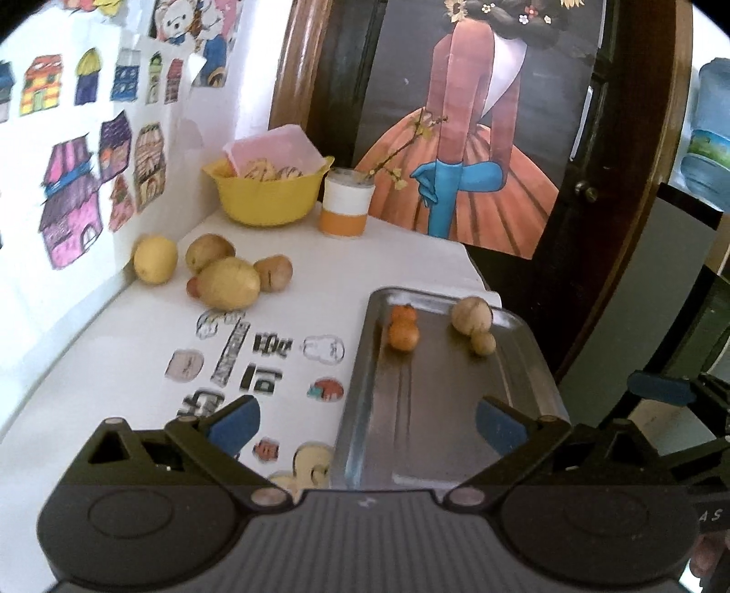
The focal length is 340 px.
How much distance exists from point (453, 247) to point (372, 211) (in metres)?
0.333

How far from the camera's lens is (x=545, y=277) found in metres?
0.983

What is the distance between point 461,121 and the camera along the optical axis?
73.6 centimetres

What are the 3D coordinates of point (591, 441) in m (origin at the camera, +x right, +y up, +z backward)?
(0.063, -0.035, -0.075)

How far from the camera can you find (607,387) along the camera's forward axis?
70.7cm

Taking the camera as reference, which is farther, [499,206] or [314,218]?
[499,206]

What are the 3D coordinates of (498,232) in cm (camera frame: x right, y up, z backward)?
(38.1, 24.1, -90.7)

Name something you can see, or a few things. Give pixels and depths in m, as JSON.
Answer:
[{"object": "counter", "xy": [411, 269], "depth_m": 0.507}, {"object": "tray", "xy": [456, 411], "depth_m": 0.283}]

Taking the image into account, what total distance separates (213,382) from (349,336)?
0.473 ft

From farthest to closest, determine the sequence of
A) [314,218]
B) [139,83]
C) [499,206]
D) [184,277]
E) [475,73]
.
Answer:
[499,206] → [475,73] → [314,218] → [184,277] → [139,83]

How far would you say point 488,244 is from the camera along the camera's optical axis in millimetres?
930

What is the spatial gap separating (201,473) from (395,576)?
5.1 cm

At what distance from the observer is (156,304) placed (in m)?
0.316

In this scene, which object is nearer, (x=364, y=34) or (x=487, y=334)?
(x=487, y=334)

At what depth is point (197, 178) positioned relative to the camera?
1.525 feet

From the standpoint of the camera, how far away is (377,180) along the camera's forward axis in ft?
2.741

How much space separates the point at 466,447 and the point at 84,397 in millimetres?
317

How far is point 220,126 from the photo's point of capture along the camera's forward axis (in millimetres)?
485
